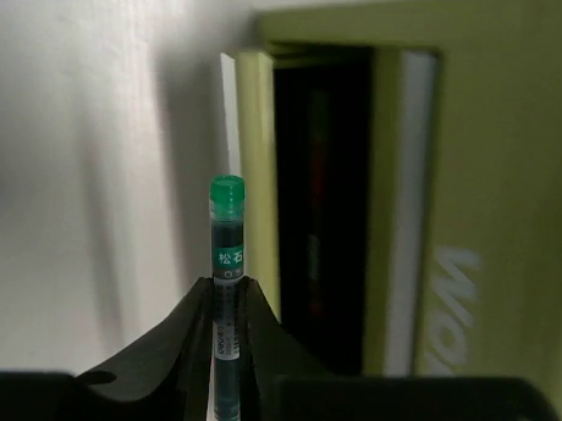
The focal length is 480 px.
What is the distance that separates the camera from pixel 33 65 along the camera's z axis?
0.225 meters

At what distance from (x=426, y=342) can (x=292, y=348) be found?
0.101m

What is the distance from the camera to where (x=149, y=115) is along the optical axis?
10.02 inches

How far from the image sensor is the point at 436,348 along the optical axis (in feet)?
0.558

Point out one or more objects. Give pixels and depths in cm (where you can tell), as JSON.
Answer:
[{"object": "clear labelled barrel", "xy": [226, 241]}, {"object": "olive yellow-green boxy chest", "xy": [517, 179], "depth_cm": 12.7}]

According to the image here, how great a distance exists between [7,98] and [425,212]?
198 mm

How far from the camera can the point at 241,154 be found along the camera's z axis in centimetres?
20.1

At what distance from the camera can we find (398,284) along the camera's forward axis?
0.185 m

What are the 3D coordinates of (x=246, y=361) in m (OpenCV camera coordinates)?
(-0.006, 0.027, 0.084)

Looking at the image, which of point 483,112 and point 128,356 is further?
point 483,112

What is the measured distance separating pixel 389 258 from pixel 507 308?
0.246 feet

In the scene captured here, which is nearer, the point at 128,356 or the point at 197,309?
the point at 128,356

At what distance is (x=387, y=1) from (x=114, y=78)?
14.4 centimetres

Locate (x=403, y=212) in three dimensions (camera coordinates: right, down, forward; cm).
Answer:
(4.3, 0.1, 17.4)

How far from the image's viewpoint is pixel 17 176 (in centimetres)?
23.6

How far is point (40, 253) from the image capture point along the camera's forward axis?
252 mm

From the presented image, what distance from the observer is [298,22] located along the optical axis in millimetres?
220

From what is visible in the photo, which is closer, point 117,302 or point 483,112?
point 483,112
